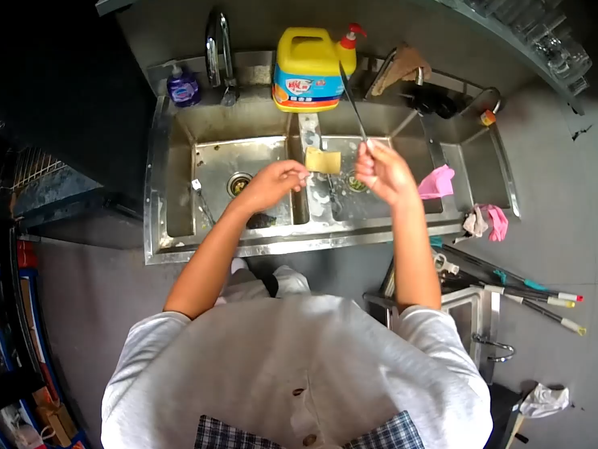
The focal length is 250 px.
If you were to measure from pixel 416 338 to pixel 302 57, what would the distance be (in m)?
0.619

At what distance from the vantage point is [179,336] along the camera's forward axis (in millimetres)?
270

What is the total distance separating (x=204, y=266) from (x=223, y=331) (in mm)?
110

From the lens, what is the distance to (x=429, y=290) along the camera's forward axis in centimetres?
37.7

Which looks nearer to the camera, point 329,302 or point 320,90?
point 329,302

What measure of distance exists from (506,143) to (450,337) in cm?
107.1

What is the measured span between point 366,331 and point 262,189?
277mm

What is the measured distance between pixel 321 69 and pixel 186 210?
605 mm

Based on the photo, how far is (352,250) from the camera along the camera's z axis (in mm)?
1402

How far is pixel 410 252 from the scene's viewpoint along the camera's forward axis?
38.6 centimetres

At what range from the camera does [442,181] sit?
76.4 centimetres

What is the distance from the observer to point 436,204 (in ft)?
2.499

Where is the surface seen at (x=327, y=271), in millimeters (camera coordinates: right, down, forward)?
(170, 285, 1483)

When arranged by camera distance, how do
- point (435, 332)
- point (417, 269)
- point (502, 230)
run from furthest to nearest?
point (502, 230) > point (417, 269) > point (435, 332)

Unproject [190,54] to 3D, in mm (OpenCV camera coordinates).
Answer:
(-325, -499, 554)

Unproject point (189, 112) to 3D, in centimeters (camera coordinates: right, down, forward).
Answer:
(-37.4, -37.9, 71.8)

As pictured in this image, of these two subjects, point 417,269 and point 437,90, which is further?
point 437,90

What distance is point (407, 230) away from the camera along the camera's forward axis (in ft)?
1.262

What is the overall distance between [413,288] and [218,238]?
13.20 inches

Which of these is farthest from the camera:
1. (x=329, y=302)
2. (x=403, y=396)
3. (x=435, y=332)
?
(x=329, y=302)

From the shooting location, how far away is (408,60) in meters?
0.480

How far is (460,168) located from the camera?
1103mm

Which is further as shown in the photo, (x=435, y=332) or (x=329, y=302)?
(x=329, y=302)
